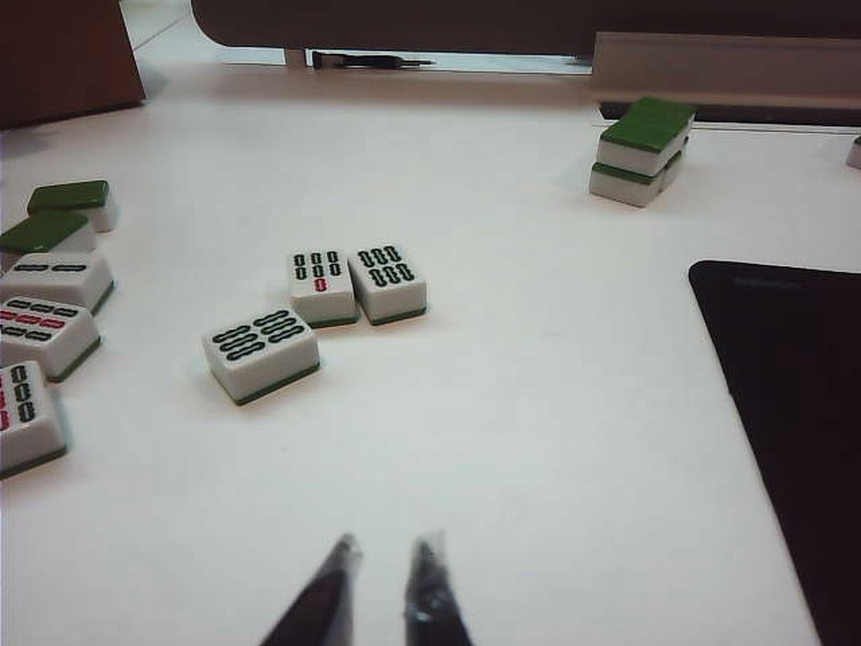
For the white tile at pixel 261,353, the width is 5 cm.
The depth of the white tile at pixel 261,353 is 28 cm.
